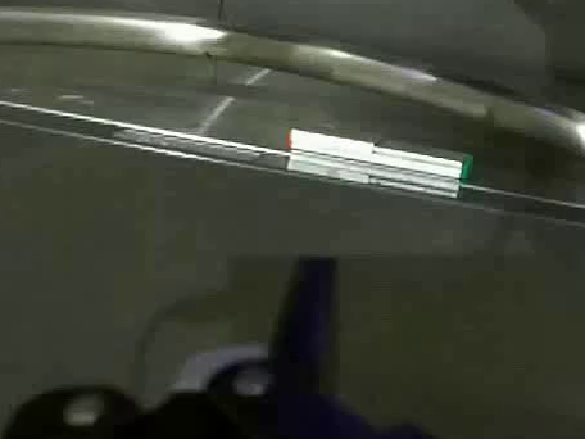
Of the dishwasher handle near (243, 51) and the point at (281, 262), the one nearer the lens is the point at (281, 262).
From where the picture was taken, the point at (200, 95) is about 592 mm away.
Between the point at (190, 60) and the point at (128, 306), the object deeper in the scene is the point at (190, 60).
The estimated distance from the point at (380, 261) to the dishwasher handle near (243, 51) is 233 mm.
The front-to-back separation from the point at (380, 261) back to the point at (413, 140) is 78 mm.
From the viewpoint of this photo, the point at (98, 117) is 523 mm away.
